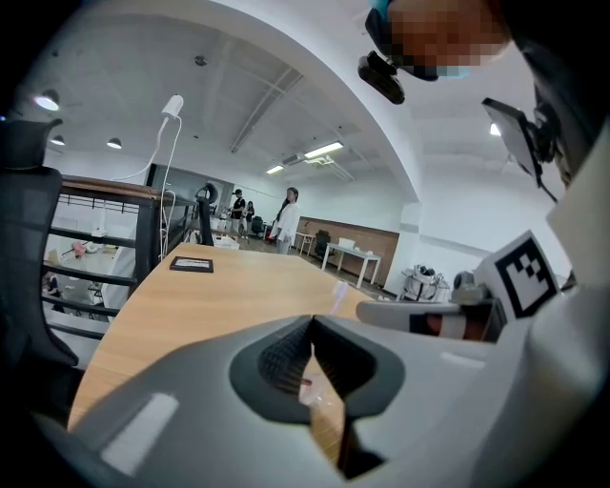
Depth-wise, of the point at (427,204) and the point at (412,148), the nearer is the point at (412,148).
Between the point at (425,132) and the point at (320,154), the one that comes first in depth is the point at (425,132).
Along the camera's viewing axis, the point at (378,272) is 10.6 ft out.
